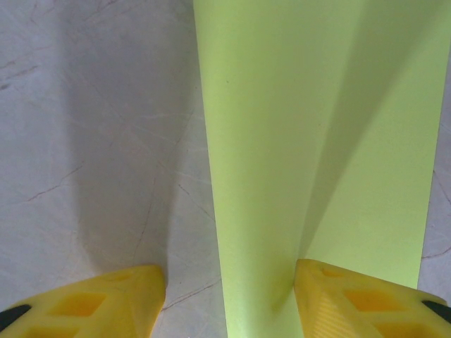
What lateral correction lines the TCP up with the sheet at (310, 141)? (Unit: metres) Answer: right: 0.028m
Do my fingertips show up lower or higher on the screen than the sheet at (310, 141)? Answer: lower
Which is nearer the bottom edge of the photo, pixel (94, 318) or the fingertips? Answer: pixel (94, 318)
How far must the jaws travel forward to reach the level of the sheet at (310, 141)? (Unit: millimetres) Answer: ~15mm
